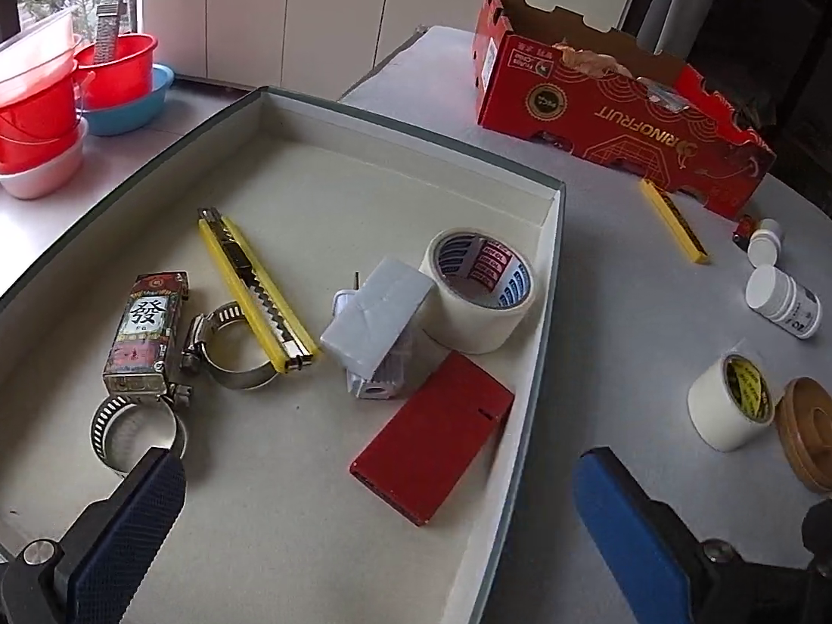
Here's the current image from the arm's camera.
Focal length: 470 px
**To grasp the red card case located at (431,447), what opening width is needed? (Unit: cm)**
3.4 cm

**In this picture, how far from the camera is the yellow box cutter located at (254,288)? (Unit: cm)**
18.0 cm

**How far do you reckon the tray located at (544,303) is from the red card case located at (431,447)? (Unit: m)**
0.076 m

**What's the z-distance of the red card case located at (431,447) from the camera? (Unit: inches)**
6.4 in

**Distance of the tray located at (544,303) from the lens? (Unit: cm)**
18.6 cm

